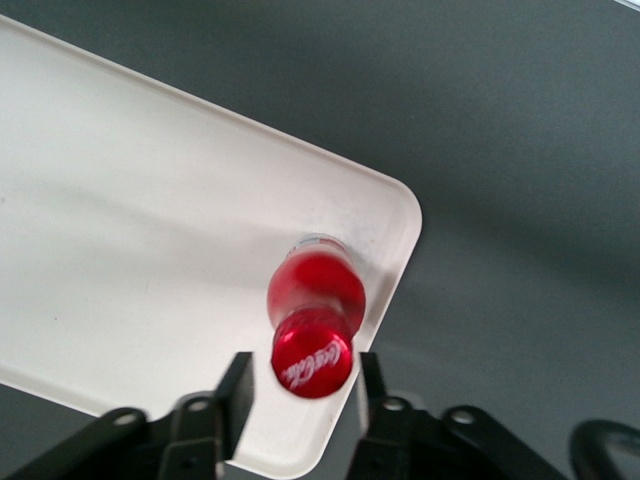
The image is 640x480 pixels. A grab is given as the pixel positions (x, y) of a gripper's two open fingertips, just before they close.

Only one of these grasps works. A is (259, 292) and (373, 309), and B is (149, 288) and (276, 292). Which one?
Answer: A

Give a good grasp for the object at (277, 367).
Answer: [[250, 332], [373, 328]]

